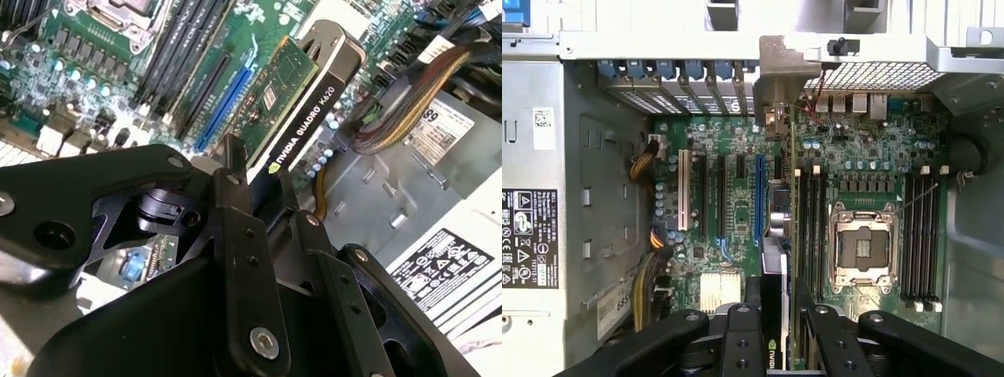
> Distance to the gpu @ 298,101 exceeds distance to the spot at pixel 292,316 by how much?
By about 1.6 inches.
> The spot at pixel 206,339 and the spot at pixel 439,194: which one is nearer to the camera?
The spot at pixel 206,339 is nearer.
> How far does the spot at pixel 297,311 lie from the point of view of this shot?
It's roughly 3.3 inches from the lens.
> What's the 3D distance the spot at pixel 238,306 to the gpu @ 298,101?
The distance is about 3.0 inches.
